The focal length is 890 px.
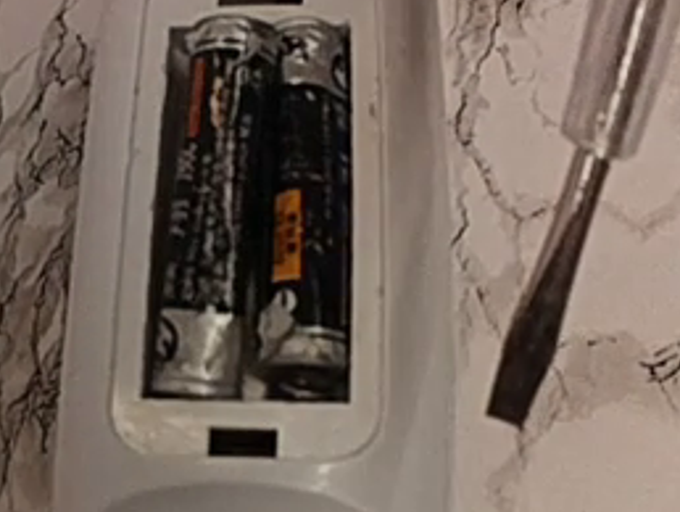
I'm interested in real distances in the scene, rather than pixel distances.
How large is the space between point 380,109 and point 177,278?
0.030 metres

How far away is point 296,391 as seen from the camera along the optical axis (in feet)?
0.291

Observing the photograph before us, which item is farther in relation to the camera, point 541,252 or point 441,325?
point 541,252

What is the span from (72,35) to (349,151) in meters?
0.247

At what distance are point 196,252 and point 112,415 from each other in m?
0.019

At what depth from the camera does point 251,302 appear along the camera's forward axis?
92 mm

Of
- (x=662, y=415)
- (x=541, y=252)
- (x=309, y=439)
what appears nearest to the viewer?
(x=309, y=439)

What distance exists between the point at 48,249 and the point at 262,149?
0.649 ft

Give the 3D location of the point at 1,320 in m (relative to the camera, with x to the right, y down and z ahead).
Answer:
(-0.107, 0.019, 0.268)

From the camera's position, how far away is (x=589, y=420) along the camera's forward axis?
22.6 centimetres

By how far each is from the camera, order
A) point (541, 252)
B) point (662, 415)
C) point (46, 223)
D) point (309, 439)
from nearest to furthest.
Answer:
point (309, 439), point (662, 415), point (541, 252), point (46, 223)

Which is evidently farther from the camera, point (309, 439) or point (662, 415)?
point (662, 415)

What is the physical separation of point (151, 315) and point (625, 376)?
0.170 metres

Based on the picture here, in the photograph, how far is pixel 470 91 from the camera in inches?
10.79

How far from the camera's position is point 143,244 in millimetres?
94

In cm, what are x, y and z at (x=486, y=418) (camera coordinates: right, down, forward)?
(3.9, 4.2, 23.1)

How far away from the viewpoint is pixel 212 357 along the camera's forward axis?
89 mm

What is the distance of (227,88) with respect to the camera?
100 millimetres

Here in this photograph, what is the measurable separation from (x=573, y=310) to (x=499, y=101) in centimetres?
7.1

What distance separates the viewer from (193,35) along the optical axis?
0.340 feet

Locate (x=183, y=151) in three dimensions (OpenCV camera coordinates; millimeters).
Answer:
(-17, -12, 98)

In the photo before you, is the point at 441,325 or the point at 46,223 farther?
the point at 46,223

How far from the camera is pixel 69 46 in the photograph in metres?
0.312
